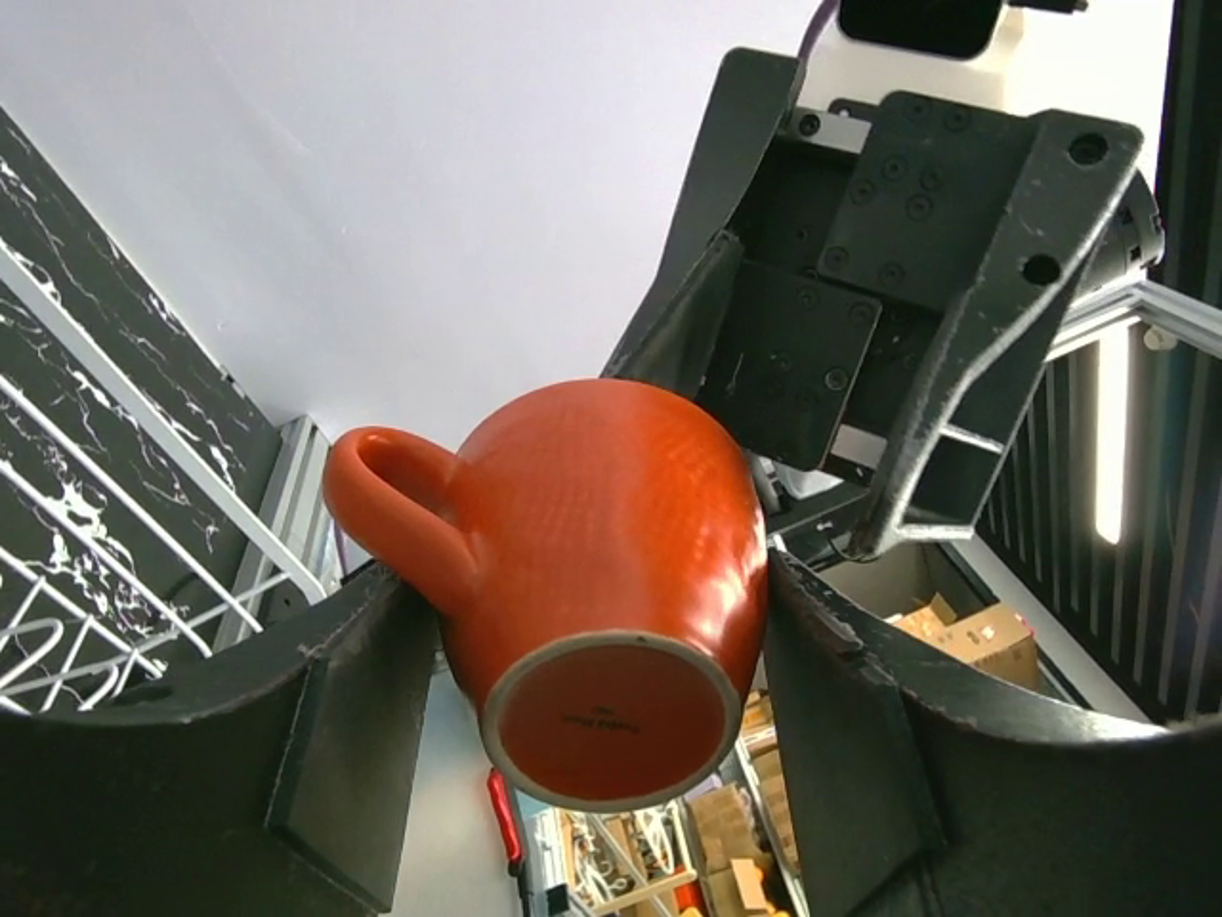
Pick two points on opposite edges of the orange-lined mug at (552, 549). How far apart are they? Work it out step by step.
Real size ≈ 7.1 cm
Edges: (519, 398), (611, 810)
Size in pixels = √((611 − 519)² + (810 − 398)²) = 422 px
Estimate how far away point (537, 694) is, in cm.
10.4
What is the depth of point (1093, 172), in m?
0.161
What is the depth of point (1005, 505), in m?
4.154
